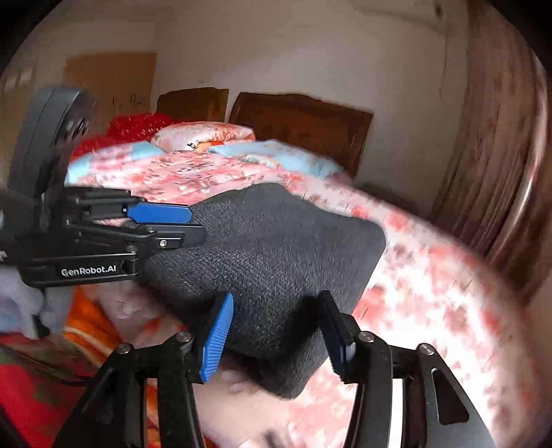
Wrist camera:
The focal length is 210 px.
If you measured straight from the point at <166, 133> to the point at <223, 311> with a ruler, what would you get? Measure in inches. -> About 61.1 in.
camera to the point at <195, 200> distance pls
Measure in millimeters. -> I'd estimate 358 mm.
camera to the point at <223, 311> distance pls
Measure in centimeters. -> 10.1 cm.
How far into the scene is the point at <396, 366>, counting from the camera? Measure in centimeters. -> That's 6.0 cm.
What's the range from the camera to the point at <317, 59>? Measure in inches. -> Estimated at 57.3 in.
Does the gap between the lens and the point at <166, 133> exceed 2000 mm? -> No.
